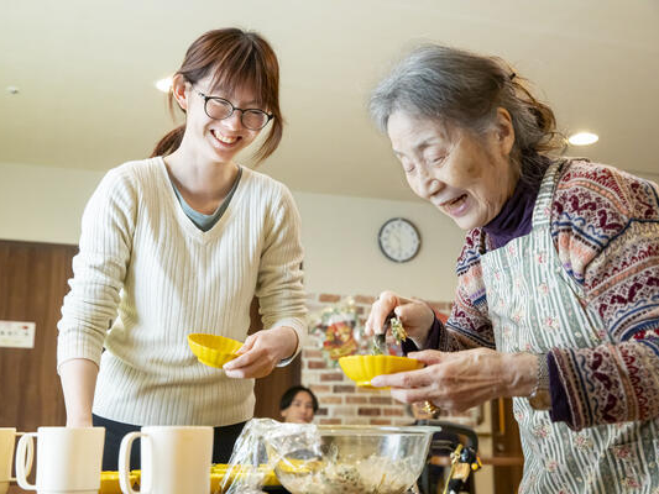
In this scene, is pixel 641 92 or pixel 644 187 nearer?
pixel 644 187

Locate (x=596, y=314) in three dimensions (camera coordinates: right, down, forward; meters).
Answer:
(0.41, 0.10, 1.15)

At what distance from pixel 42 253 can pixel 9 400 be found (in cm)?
100

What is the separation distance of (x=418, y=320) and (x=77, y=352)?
614 mm

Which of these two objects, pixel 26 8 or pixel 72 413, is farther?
pixel 26 8

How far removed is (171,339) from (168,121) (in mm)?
3090

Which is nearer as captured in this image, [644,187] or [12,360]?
[644,187]

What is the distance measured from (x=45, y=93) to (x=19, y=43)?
1.75ft

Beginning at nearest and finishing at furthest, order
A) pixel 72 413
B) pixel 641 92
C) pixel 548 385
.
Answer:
pixel 548 385 < pixel 72 413 < pixel 641 92

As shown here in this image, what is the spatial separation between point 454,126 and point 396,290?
4.69m

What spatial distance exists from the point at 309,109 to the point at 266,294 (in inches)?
105

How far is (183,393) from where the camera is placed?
1427 millimetres

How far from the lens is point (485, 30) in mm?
3311

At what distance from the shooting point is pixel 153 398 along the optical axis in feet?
4.66

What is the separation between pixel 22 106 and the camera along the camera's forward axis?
161 inches

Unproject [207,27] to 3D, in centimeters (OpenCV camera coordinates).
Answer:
(-55, -98, 332)

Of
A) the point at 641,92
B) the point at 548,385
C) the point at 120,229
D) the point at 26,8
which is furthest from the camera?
the point at 641,92

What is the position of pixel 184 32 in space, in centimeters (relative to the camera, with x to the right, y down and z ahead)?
(-65, -96, 333)

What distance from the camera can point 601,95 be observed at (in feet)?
13.0

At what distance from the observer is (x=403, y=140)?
1.29m

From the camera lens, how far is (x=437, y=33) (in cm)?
338

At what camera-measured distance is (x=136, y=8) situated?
122 inches

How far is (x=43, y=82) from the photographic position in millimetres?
3772
